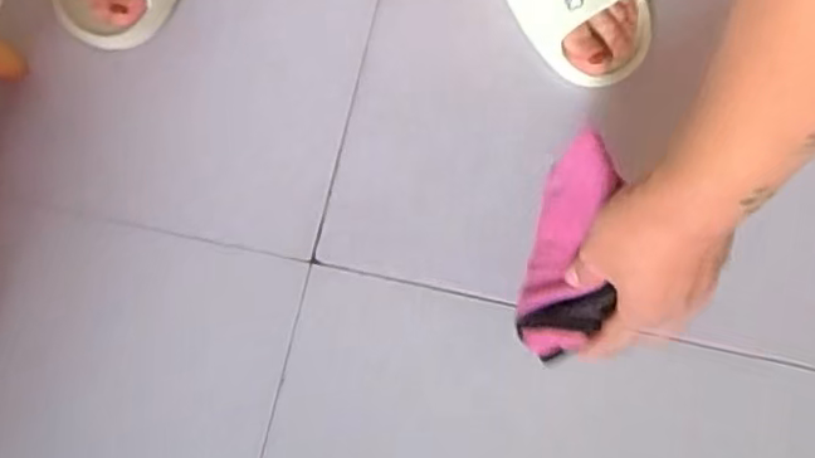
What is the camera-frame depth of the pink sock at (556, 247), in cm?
51.8
